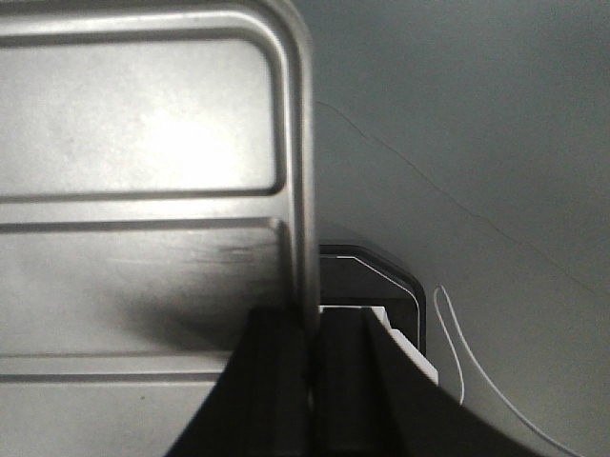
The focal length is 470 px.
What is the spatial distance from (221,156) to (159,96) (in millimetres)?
20

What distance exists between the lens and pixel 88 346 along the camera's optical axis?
0.389 ft

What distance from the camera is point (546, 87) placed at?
0.919m

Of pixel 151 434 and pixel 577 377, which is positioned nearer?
pixel 151 434

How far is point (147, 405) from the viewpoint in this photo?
125 mm

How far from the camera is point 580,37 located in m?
0.898

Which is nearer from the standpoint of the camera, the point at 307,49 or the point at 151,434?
the point at 307,49

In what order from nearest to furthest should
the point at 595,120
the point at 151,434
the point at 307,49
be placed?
the point at 307,49 → the point at 151,434 → the point at 595,120

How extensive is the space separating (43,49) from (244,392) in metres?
0.089

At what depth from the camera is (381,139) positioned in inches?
37.72

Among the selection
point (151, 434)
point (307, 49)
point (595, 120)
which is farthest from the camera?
point (595, 120)

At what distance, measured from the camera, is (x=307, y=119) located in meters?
0.108

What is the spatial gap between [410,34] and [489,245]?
0.452 m

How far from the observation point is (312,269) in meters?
0.117

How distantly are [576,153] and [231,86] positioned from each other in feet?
3.309

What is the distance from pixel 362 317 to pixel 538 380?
43.28 inches

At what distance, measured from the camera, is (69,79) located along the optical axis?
11.0cm

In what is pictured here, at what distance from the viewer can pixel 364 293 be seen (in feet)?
2.888

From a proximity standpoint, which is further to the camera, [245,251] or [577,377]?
[577,377]

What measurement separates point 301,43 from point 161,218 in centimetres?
5.4

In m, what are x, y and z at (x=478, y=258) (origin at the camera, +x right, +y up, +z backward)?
(0.361, -0.094, -0.979)

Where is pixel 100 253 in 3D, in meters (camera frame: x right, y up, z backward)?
(-0.048, -0.010, -0.112)

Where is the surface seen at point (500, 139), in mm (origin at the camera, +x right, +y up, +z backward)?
(390, 147, -942)
